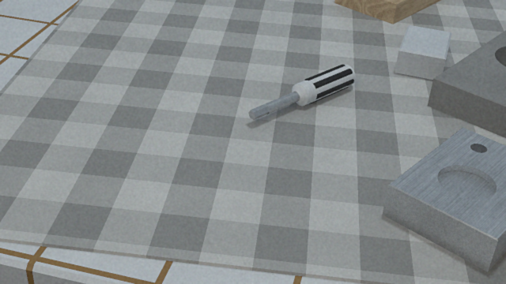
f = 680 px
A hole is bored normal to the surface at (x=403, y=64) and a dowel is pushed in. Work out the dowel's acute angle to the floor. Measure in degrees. 0 degrees
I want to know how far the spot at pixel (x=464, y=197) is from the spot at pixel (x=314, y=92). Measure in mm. 111 mm
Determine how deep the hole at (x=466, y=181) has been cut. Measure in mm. 3 mm
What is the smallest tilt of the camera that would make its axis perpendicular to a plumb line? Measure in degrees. 33 degrees
